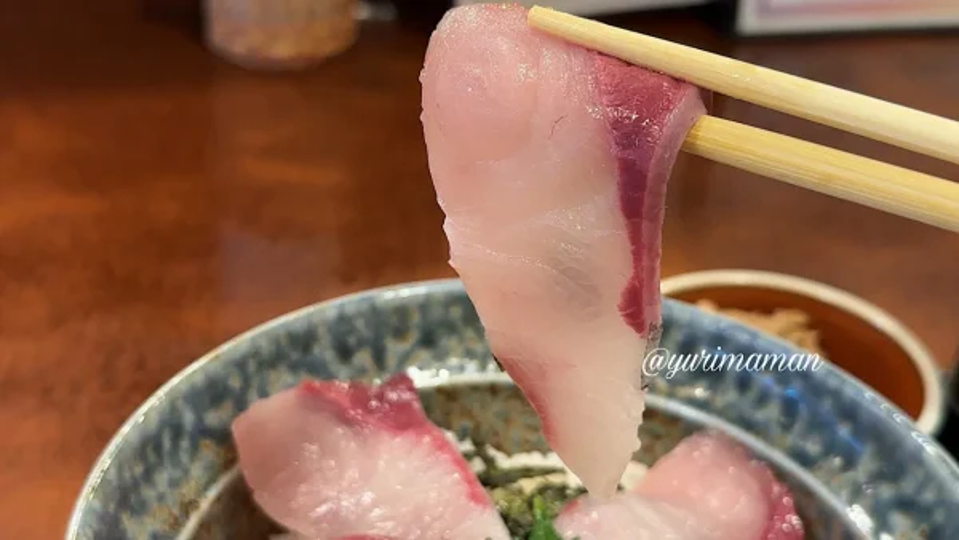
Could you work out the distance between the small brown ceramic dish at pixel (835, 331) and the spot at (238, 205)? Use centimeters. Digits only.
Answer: 21.8
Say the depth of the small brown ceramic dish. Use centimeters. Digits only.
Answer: 44.0
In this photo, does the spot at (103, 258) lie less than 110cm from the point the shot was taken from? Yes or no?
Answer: Yes
